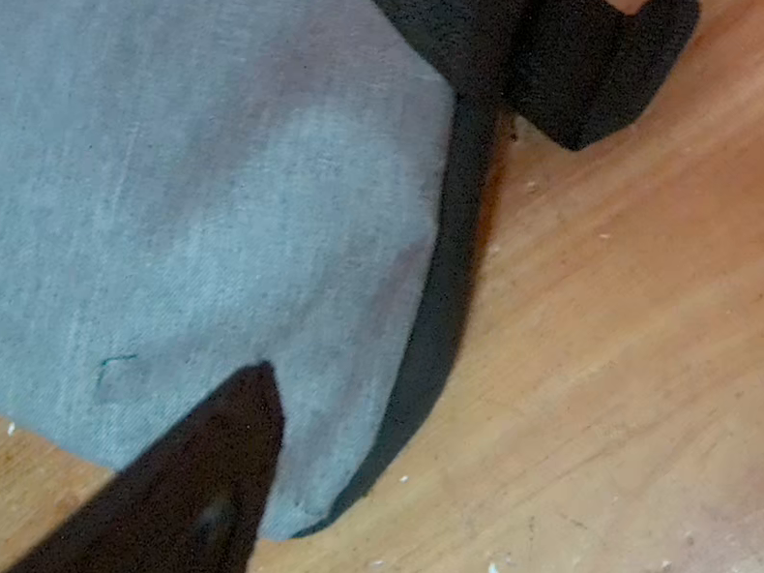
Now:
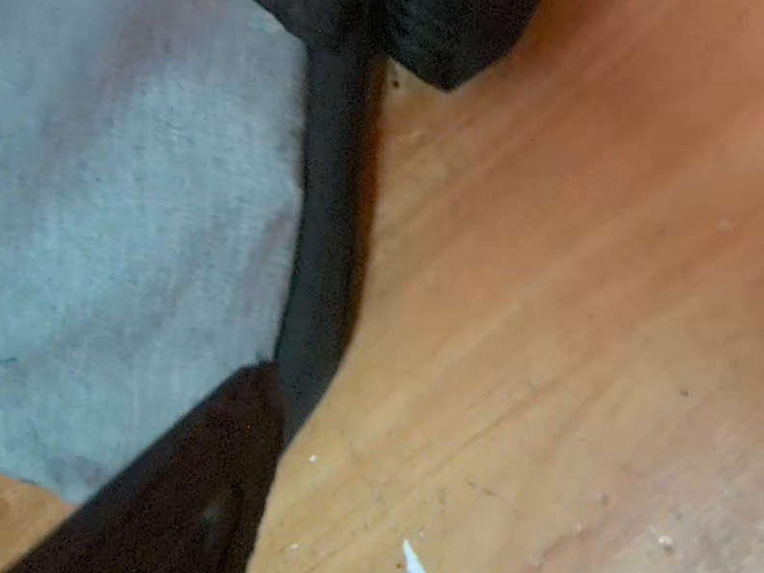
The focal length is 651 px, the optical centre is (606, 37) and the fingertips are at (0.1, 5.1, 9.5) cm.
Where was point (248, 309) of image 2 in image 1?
[378, 331]
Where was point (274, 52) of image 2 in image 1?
[428, 100]
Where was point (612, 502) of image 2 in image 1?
[697, 542]
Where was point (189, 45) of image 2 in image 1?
[349, 84]
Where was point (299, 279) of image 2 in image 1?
[425, 307]
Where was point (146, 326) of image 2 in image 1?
[273, 338]
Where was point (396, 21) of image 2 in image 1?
[527, 81]
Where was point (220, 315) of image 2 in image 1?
[347, 334]
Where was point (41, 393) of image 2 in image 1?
[160, 391]
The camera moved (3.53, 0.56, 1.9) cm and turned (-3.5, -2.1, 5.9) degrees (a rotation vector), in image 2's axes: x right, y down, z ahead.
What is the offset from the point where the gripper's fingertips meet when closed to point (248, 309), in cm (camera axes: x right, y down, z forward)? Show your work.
In image 1: (378, 331)
Lens distortion: small
Corrected for the turn = (378, 331) rotated by (3.5, 2.1, -5.9) degrees = (438, 301)
Shift in x = 438 − 248 = 190 px
Pixels from centre = 438 − 606 = -168 px
Depth = (focal length × move right − pixels from centre × move ahead) / shift = (651 × 3.53 − (-168) × 1.9) / 190 = (2298.03 − (-319.2)) / 190 = 2617.23 / 190 = 13.8 cm
Right of the camera ≈ -7.6 cm
Down from the camera ≈ 5.4 cm
Offset = (right, down, depth) − fingertips = (-7.6, 5.4, 13.8) − (0.1, 5.1, 9.5) = (-7.7, 0.3, 4.3) cm
Between the fingers? no
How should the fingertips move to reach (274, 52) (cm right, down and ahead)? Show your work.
In image 1: (428, 100)
Lens distortion: small
Corrected for the turn = (428, 100) rotated by (3.5, 2.1, -5.9) degrees = (459, 76)
Shift in x = 459 − 274 = 185 px
Pixels from centre = 459 − 606 = -147 px
Depth = (focal length × move right − pixels from centre × move ahead) / shift = (651 × 3.53 − (-147) × 1.9) / 185 = (2298.03 − (-279.3)) / 185 = 2577.33 / 185 = 13.9 cm
Right of the camera = (x − centre x) × depth / focal length = (274 − 606) × 13.9 / 651 = -7.1 cm
Down from the camera = (y − centre y) × depth / focal length = (52 − 37) × 13.9 / 651 = 0.3 cm
Offset = (right, down, depth) − fingertips = (-7.1, 0.3, 13.9) − (0.1, 5.1, 9.5) = (-7.2, -4.8, 4.4) cm
Between the fingers? no
